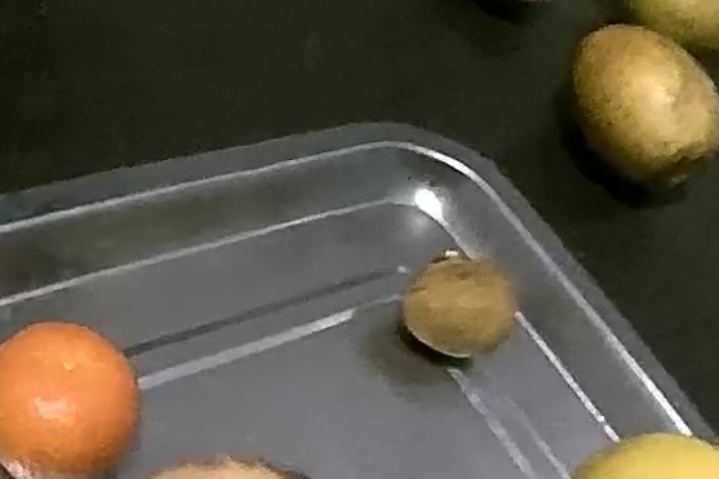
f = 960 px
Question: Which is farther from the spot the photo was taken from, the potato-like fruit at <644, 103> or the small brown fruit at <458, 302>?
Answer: The potato-like fruit

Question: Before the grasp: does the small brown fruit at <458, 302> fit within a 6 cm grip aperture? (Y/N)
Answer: Y

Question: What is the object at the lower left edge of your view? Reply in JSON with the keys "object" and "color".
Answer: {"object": "round citrus-like fruit", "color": "orange"}

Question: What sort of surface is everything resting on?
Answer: A dark, nearly black surface

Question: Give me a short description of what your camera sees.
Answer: I see the corner of a clear or greyish tray holding a small brown fuzzy fruit, with a round orange fruit at the left and parts of other items along the bottom edge. Outside the tray, at the upper right, there is a brownish oval fruit with another yellowish one partly in view behind it.

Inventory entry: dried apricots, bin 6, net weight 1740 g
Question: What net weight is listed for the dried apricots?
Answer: The listed net weight is 1740 g.

